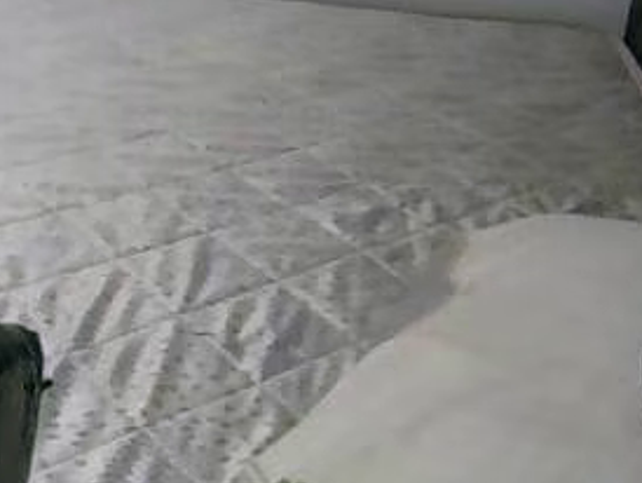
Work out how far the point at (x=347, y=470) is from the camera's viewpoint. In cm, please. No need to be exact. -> roughly 40 cm
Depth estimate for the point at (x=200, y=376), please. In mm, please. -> roughly 660 mm
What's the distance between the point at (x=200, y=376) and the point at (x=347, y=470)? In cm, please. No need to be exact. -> roughly 27 cm
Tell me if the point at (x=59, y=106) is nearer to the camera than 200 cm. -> yep
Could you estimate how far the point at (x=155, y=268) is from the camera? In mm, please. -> roughly 767 mm
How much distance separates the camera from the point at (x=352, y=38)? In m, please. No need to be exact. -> roughly 1.23 m
